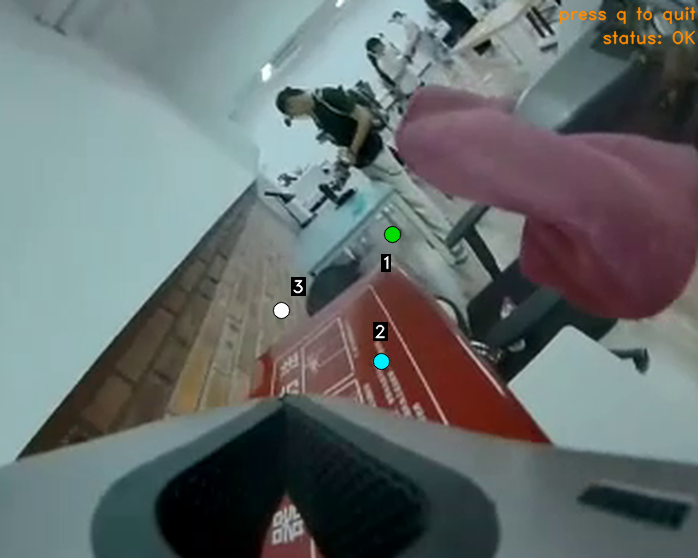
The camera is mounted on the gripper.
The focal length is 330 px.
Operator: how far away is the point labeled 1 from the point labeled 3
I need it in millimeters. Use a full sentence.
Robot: Between the point labeled 3 and the point labeled 1, the distance is 1737 millimeters.
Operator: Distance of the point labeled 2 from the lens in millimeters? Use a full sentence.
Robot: The distance from the camera to the point labeled 2 is 238 millimeters.
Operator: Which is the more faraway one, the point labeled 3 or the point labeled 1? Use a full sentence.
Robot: Between the point labeled 3 and the point labeled 1, the one lying at greater depth is the point labeled 1.
